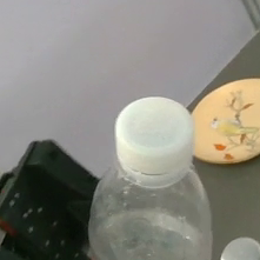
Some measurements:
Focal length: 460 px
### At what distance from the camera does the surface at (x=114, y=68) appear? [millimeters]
I'd say 908 millimeters.

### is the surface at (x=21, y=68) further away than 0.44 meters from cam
Yes.

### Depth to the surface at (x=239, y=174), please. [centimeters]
Around 77.8 centimeters.

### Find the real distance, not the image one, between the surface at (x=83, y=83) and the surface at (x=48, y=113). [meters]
About 0.088 meters.

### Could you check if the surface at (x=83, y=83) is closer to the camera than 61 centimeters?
No.

